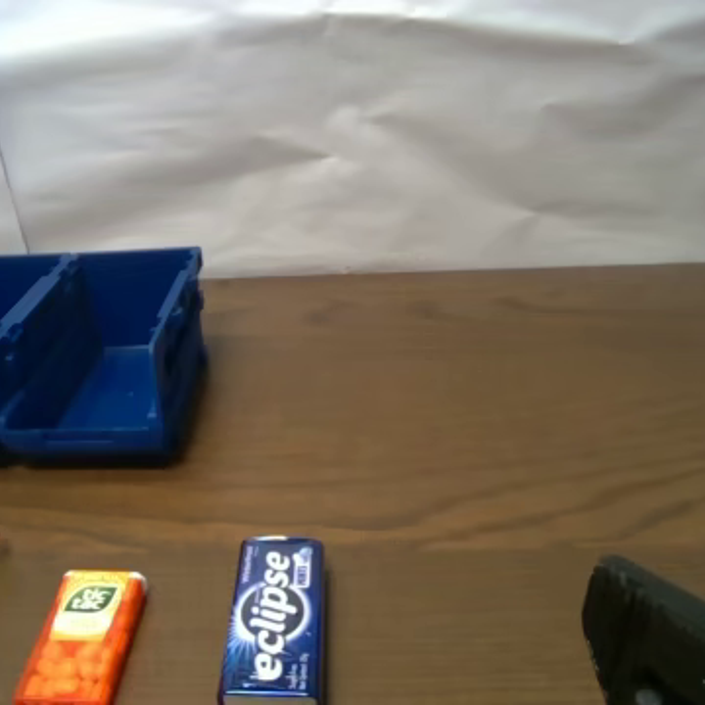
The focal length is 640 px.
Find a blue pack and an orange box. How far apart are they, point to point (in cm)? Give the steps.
Blue pack: at (275, 649), depth ~ 24.8 cm
Orange box: at (75, 668), depth ~ 25.4 cm
Gap in the image plane ~ 8.0 cm
Depth gap = 25.4 - 24.8 = 0.6 cm
Straight-line distance = sqrt(gap in the image plane**2 + depth gap**2) = sqrt(8.0**2 + 0.6**2) = 8.0 cm
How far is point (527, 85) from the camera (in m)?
0.510
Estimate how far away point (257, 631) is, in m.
0.254
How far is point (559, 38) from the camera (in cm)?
49.1
